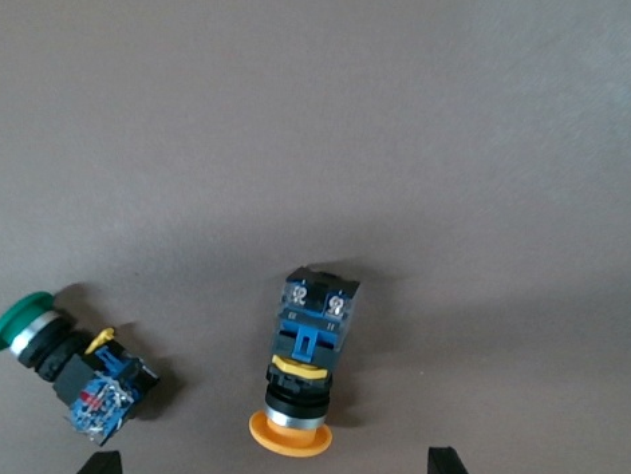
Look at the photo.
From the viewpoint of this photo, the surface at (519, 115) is 22 cm away.
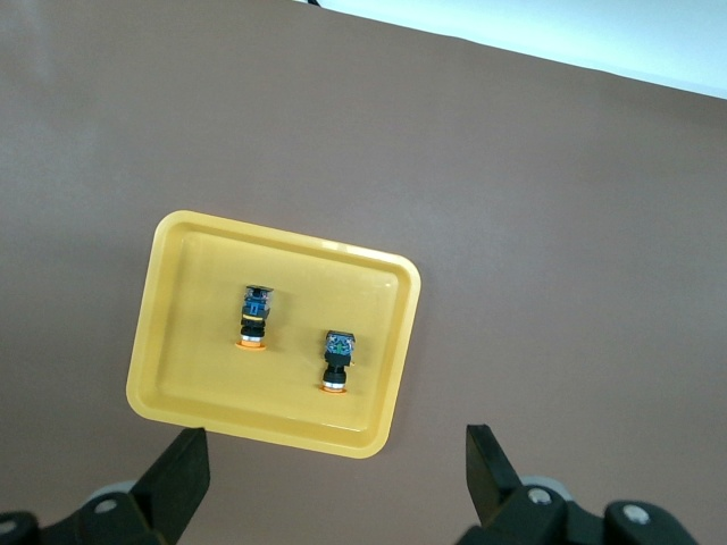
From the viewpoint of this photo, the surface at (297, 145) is 56 cm away.
